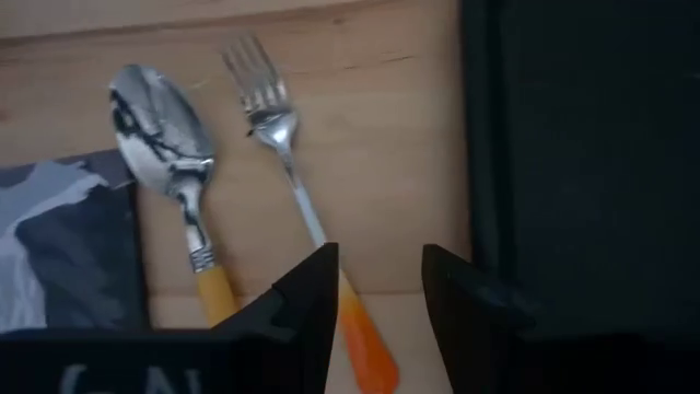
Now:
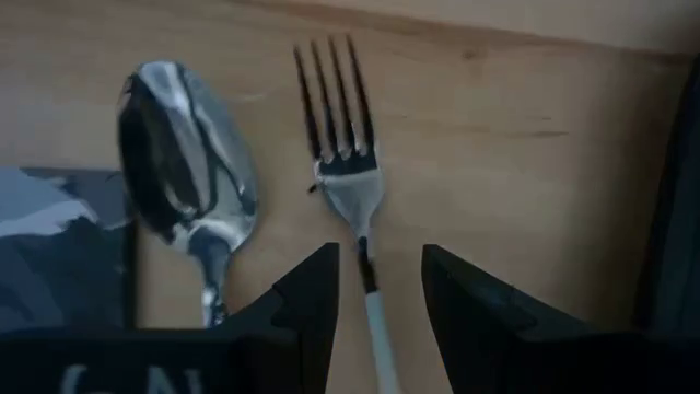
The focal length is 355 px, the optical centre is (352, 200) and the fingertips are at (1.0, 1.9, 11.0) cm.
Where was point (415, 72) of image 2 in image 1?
[303, 42]
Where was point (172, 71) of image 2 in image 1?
[137, 70]
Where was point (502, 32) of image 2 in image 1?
[356, 1]
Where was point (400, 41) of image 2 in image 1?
[288, 25]
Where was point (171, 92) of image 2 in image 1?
[139, 83]
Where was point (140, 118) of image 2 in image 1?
[125, 104]
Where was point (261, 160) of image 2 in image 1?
[212, 123]
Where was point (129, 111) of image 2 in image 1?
[117, 101]
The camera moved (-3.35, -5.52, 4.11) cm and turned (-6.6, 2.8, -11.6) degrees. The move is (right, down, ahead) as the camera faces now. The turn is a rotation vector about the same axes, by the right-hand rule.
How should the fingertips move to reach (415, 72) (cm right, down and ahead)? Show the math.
Match in image 1: (303, 42)
Lens distortion: small
Corrected for the turn = (303, 42) rotated by (6.6, -2.8, 11.6) degrees = (321, -20)
Parallax in x = 321 - 415 = -94 px
Pixels from centre = 321 - 352 = -31 px
Depth = (focal length * move right - pixels from centre * move ahead) / parallax = (355 * (-3.35) - (-31) * 4.11) / (-94) = (-1189.25 - (-127.41)) / (-94) = -1061.84 / (-94) = 11.3 cm
Right of the camera = (x - centre x) * depth / focal length = (415 - 352) * 11.3 / 355 = 2.0 cm
Down from the camera = (y - centre y) * depth / focal length = (72 - 200) * 11.3 / 355 = -4.1 cm
From the fingertips = (right, down, depth) - fingertips = (2.0, -4.1, 11.3) - (1.0, 1.9, 11.0) = (1.0, -6.0, 0.3) cm
Between the fingers? no
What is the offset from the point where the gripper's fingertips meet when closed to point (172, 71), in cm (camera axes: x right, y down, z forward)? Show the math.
Match in image 1: (137, 70)
Lens distortion: small
Corrected for the turn = (137, 70) rotated by (6.6, -2.8, 11.6) degrees = (137, -31)
Parallax in y = -31 - 71 = -102 px
Pixels from centre = -31 - 200 = -231 px
Depth = (focal length * move down - pixels from centre * move ahead) / parallax = (355 * (-5.52) - (-231) * 4.11) / (-102) = (-1959.6 - (-949.41)) / (-102) = -1010.19 / (-102) = 9.9 cm
Right of the camera = (x - centre x) * depth / focal length = (172 - 352) * 9.9 / 355 = -5.0 cm
Down from the camera = (y - centre y) * depth / focal length = (71 - 200) * 9.9 / 355 = -3.6 cm
From the fingertips = (right, down, depth) - fingertips = (-5.0, -3.6, 9.9) - (1.0, 1.9, 11.0) = (-6.0, -5.5, -1.1) cm
Between the fingers? no
